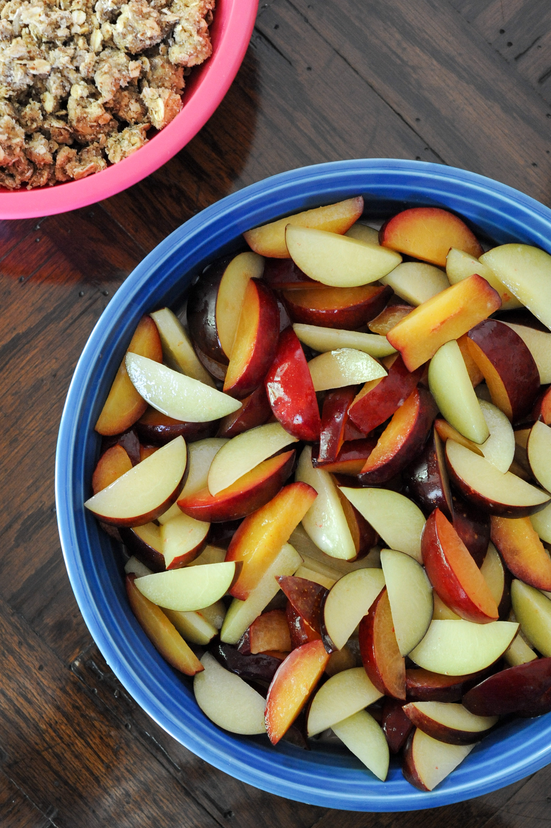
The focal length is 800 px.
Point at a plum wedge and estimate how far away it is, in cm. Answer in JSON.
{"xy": [122, 386], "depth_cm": 33.0}
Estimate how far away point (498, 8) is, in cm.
35.3
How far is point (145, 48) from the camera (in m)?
0.324
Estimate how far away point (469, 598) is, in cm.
30.7
